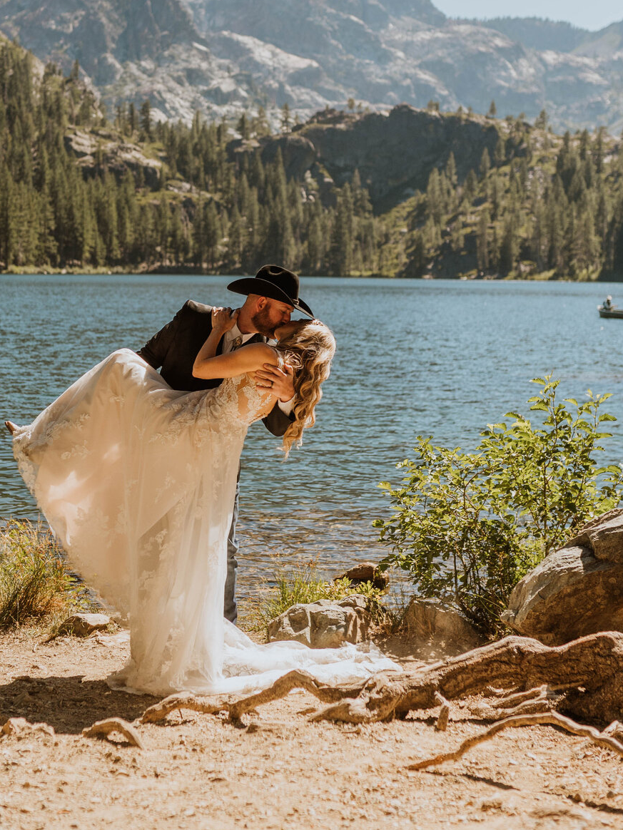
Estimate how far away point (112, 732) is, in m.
5.156
